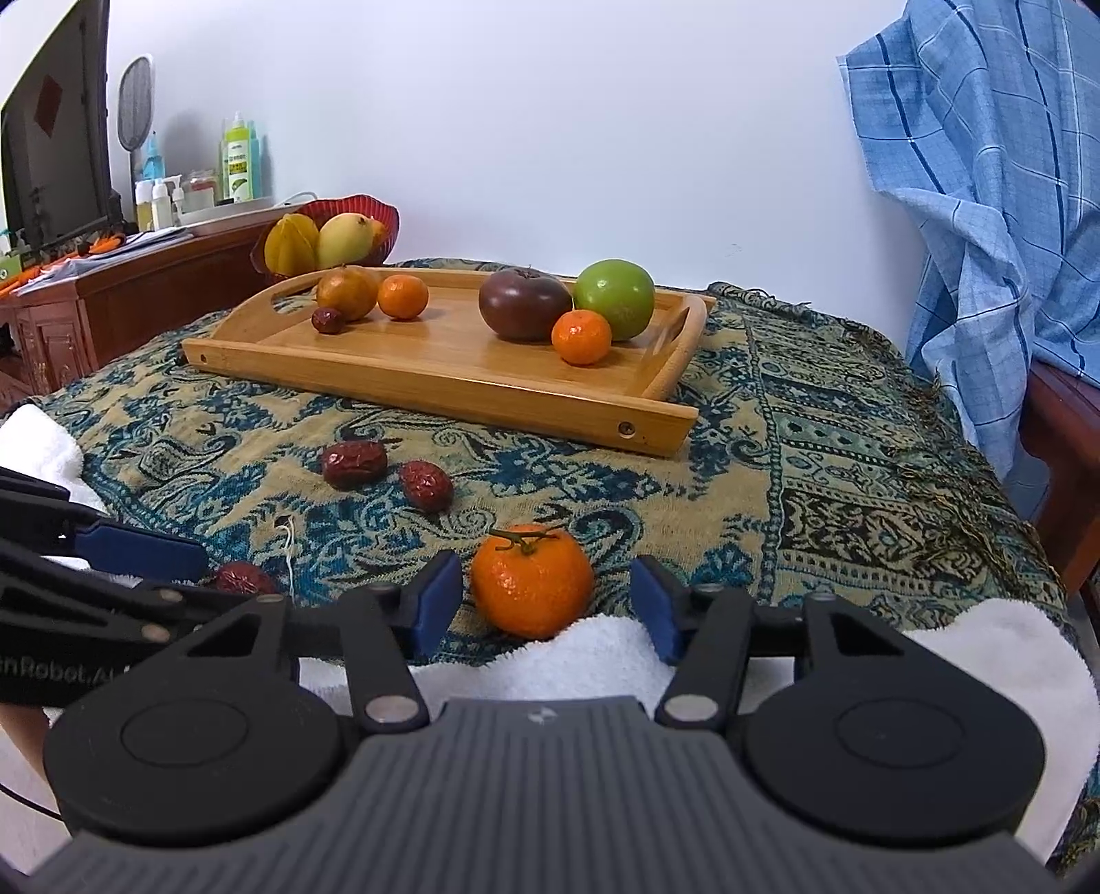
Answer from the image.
**Question:** To bring the dark purple fruit near column 521, row 305 to the patterned cloth near column 819, row 473, should the robot move it toward the left or the right side of the image?
[A] right [B] left
**Answer:** A

**Question:** Pretend the robot grabs the patterned cloth near column 819, row 473 and brings it to the green apple near column 617, row 290. Does the gripper carry it left or right in the frame?
[A] left [B] right
**Answer:** A

**Question:** If the robot picked up the patterned cloth near column 819, row 473 and carried it over to the dark purple fruit near column 521, row 305, would it move up or down in the image?
[A] down [B] up
**Answer:** B

